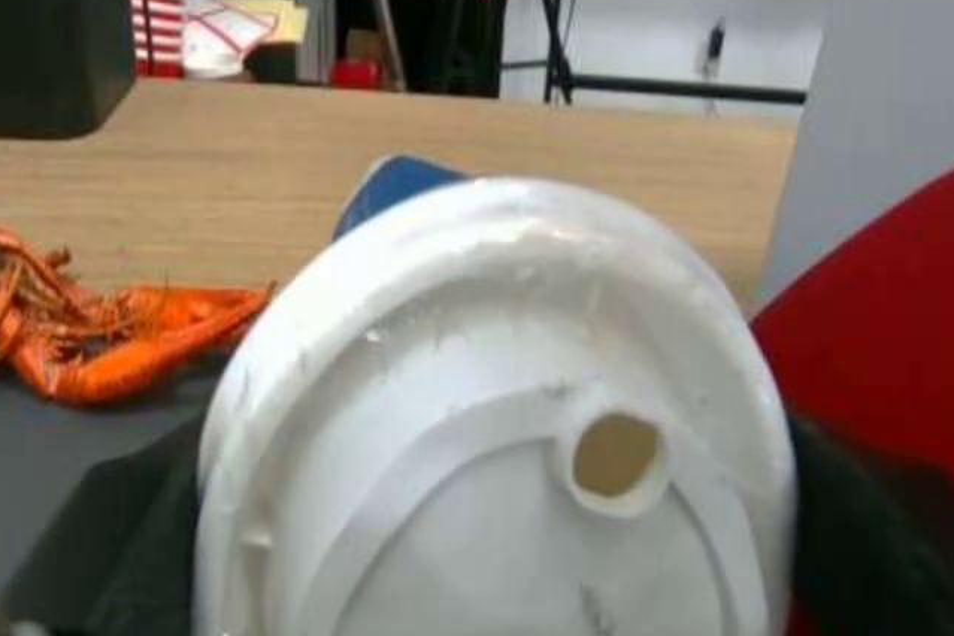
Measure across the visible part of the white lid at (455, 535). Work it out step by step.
Actual size ≈ 8.7 cm
Opposite edges: (198, 533), (789, 539)
Size in the image = √((789 - 198)² + (539 - 533)²) = 591 px
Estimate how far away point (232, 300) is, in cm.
23.1
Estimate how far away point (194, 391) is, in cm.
22.1
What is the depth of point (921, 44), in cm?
11.2
